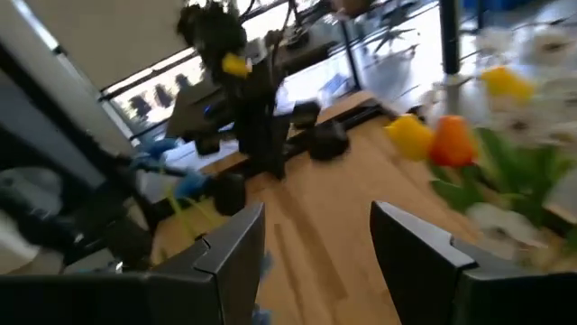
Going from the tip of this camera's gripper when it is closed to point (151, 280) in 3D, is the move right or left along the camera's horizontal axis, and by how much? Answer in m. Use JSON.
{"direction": "left", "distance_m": 0.029}

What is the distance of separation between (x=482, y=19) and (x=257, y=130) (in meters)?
3.446

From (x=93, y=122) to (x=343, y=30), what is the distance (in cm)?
273.6

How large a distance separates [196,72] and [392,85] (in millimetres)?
2084

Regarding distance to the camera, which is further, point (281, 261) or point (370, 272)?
point (281, 261)

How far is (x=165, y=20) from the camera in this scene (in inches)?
112.71

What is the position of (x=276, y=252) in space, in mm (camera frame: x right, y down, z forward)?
(-37, 184, 602)

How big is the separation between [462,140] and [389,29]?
352.0 centimetres

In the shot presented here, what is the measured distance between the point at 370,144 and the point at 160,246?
1.969ft

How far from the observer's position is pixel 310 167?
781 millimetres

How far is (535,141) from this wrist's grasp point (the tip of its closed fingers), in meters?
0.192

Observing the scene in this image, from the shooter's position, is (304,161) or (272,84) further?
(304,161)

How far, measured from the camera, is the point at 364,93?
974 millimetres

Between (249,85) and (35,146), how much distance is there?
2.826 meters

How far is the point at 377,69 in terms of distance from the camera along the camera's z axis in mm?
3154

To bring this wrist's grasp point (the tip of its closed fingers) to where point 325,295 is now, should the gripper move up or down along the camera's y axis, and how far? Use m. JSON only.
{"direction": "down", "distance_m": 0.205}

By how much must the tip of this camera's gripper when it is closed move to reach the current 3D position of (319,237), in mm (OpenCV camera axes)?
(41, 133, 482)

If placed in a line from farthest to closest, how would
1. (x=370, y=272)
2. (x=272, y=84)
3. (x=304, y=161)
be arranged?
(x=304, y=161) > (x=370, y=272) > (x=272, y=84)

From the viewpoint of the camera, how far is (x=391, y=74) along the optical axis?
9.652ft

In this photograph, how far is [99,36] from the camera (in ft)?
9.118

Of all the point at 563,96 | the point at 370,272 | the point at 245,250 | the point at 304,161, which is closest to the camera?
the point at 245,250

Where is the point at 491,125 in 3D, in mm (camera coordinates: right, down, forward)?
(146, -27, 215)

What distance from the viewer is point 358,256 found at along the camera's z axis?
0.526 meters

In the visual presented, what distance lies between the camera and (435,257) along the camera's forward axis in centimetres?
6.5

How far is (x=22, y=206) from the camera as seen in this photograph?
0.693 meters

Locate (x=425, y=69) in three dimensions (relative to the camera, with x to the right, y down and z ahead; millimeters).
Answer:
(1256, -893, 2781)

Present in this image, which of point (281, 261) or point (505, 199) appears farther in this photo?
point (281, 261)
